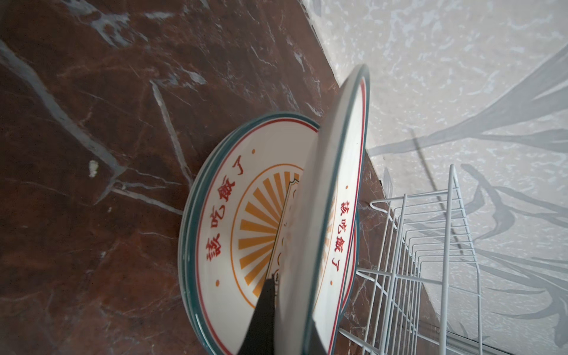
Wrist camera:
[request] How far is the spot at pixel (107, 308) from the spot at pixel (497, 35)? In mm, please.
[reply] Estimated: 425 millimetres.
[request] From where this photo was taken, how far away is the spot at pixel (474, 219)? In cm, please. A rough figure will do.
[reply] I'd say 40 centimetres.
